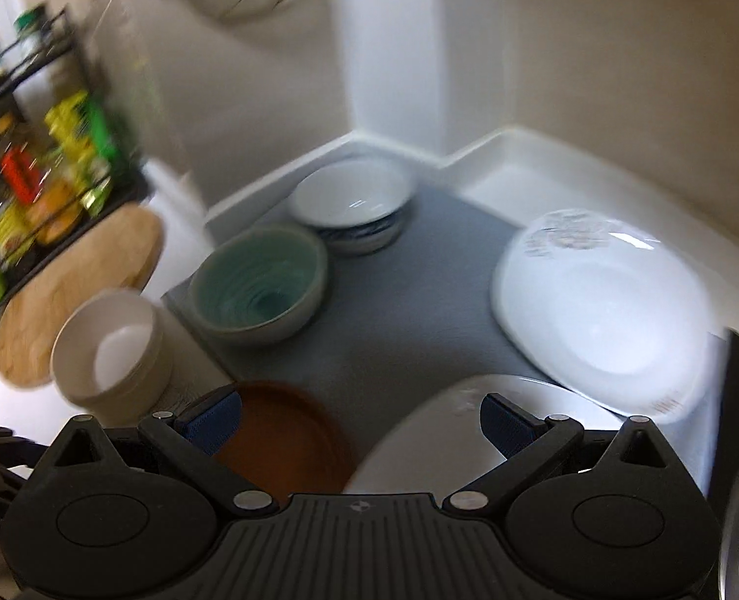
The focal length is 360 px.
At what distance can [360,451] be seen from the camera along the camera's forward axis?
0.267 metres

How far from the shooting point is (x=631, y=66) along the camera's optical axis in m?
0.284

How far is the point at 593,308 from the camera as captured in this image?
32.1 centimetres

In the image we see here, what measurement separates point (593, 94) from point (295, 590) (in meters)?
0.522

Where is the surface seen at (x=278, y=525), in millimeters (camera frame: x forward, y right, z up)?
(49, -14, -36)

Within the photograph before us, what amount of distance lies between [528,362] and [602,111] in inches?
13.34

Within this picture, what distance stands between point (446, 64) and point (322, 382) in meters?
0.358

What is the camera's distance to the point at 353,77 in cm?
42.7

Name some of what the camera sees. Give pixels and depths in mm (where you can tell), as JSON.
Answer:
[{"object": "cream bowls", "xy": [110, 347], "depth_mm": 304}, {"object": "round wooden board", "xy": [70, 292]}, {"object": "brown plate", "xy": [285, 439], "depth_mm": 267}]

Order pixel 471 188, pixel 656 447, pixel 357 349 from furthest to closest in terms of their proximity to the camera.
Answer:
pixel 471 188 → pixel 357 349 → pixel 656 447

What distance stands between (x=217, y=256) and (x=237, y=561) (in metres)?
0.339

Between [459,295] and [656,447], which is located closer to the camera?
[656,447]

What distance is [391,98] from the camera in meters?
0.432

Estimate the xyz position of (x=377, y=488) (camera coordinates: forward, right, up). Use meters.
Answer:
(0.222, 0.006, -0.125)

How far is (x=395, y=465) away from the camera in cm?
23.2

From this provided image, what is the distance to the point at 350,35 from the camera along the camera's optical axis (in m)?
0.384

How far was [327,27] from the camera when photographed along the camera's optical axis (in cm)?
35.5

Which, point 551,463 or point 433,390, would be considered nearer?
point 551,463
